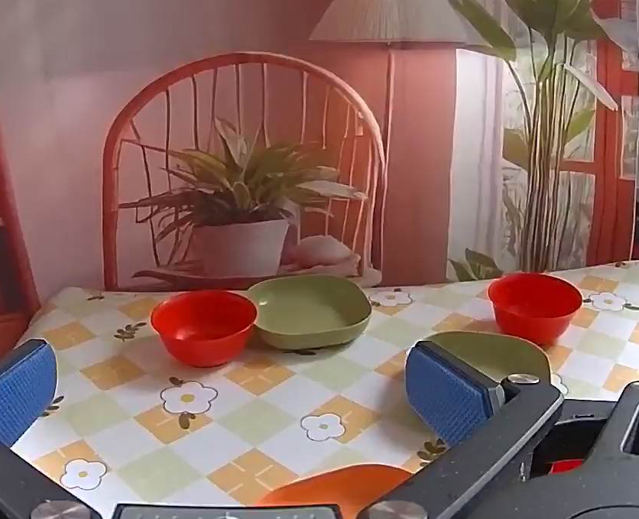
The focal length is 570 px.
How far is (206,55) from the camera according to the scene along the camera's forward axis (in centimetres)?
71.7

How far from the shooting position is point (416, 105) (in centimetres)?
83.2

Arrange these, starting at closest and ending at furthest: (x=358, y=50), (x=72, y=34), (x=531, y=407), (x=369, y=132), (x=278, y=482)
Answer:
(x=531, y=407), (x=278, y=482), (x=72, y=34), (x=358, y=50), (x=369, y=132)

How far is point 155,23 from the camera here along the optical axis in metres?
0.68

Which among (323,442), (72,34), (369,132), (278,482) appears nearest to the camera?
(278,482)

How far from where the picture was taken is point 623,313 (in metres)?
0.71

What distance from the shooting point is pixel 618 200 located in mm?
967

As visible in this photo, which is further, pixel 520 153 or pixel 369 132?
pixel 520 153

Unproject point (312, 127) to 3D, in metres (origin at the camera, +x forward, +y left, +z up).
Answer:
(0.809, 0.009, 0.189)

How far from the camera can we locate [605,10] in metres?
0.84

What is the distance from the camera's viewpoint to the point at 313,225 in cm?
88.7

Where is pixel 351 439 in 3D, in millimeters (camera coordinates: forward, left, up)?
(524, -34, -170)

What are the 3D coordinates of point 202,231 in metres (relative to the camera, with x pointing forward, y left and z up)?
(0.849, 0.175, 0.042)

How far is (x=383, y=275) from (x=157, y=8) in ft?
1.80

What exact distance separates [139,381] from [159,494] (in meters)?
0.18

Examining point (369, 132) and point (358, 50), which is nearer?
point (358, 50)

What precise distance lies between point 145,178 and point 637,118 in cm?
87.4

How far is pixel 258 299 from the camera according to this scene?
734 mm

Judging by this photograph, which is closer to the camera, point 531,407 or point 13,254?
point 531,407

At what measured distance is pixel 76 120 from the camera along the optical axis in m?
0.71

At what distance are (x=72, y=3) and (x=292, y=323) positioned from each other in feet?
1.65

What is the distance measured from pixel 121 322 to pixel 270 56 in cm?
41.1

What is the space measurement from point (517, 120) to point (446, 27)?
0.663 ft
